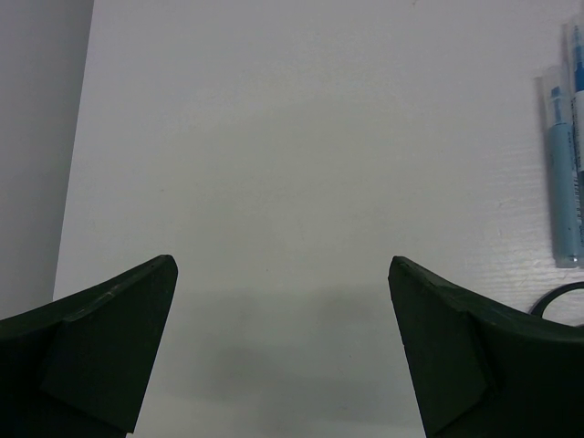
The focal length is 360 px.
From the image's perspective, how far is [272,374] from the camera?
0.789 feet

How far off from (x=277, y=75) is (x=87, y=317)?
0.843 feet

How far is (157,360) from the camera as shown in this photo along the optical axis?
279 mm

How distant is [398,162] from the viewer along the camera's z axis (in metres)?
0.24

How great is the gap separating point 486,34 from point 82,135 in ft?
1.27

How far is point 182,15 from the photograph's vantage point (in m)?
0.36

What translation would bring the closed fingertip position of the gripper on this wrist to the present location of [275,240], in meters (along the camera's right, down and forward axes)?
(-0.008, -0.004, 0.113)

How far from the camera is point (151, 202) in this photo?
1.047 feet

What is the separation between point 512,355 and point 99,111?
425mm

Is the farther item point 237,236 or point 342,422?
point 237,236

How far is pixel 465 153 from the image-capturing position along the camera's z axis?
0.733 ft

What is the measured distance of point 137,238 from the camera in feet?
1.04

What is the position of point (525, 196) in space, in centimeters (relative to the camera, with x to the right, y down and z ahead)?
(13.4, -1.6, 20.5)

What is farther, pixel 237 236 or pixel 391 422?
pixel 237 236

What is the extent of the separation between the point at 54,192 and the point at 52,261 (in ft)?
0.29

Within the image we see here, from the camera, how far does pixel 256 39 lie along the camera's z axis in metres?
0.31

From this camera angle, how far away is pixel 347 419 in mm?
216

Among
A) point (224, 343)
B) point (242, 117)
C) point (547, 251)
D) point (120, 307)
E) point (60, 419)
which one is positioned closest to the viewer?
point (60, 419)

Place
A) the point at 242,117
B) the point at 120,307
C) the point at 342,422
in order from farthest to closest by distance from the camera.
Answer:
the point at 242,117
the point at 342,422
the point at 120,307

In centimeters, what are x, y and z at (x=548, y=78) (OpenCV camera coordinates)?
(15.5, -8.8, 21.4)

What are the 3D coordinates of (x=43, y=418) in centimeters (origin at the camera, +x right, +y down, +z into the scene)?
(-5.3, 4.1, 7.5)

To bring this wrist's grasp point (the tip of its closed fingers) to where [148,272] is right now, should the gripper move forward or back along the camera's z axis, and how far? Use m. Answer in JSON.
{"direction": "back", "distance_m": 0.023}

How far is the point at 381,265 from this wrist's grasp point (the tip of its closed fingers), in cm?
10.1

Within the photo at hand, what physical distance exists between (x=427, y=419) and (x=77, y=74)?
58.6 cm

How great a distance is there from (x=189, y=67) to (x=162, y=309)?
277mm

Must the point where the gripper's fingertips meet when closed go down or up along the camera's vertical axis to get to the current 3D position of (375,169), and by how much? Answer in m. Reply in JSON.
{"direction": "up", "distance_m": 0.054}

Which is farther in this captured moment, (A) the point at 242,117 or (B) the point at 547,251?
(A) the point at 242,117
